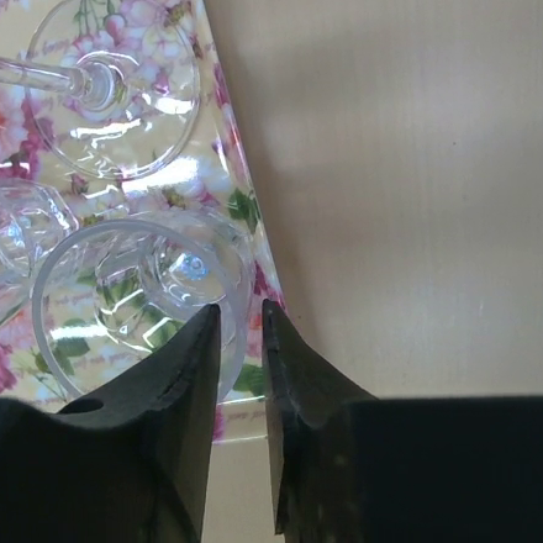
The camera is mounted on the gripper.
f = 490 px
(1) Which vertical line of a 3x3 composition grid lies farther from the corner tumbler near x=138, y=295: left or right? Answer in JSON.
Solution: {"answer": "right"}
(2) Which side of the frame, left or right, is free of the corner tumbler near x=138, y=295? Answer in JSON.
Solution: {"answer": "right"}
